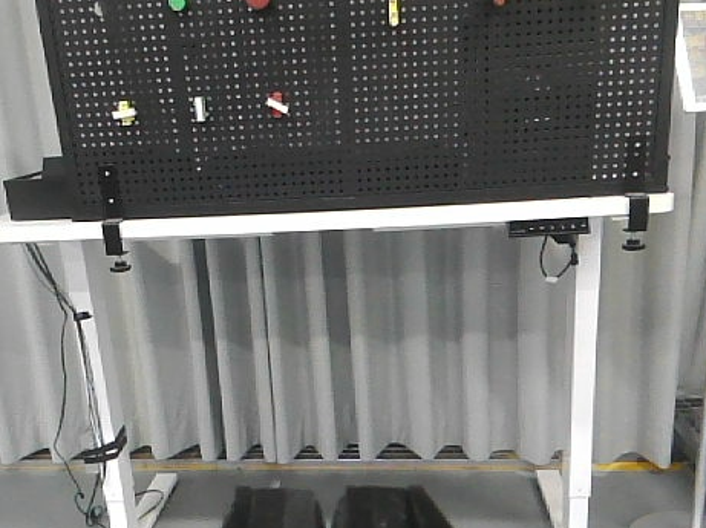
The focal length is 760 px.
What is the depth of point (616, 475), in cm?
208.7
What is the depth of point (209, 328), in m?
2.089
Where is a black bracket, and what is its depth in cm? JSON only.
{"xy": [107, 173], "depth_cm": 127.9}
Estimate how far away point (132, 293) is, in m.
2.074
